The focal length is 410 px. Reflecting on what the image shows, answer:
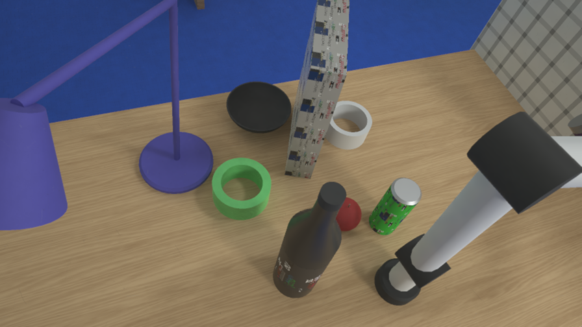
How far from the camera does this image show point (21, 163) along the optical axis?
12.65 inches

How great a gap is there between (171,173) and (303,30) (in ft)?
6.345

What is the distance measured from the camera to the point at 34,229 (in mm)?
687

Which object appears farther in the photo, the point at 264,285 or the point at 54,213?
the point at 264,285

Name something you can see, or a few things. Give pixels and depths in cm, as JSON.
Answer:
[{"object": "bottle", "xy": [310, 243], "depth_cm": 51.6}, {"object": "box", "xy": [318, 85], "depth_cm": 60.0}, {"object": "bowl", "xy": [258, 107], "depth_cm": 89.7}]

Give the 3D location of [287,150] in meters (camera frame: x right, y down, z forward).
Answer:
(-0.007, -0.028, 0.849)

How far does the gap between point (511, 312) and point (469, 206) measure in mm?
459

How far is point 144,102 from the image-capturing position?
201.1 cm

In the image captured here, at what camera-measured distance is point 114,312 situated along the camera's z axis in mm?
634

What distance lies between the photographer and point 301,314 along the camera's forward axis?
671 millimetres

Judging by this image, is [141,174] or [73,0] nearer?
[141,174]

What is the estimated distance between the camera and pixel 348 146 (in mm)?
864

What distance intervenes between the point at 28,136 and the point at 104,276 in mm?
407

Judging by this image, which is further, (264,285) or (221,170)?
(221,170)

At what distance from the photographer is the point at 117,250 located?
2.253ft

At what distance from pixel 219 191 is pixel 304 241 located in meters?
0.254

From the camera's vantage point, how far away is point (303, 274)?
580 millimetres

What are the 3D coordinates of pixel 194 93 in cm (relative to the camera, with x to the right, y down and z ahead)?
(-49.6, -35.9, 208.5)
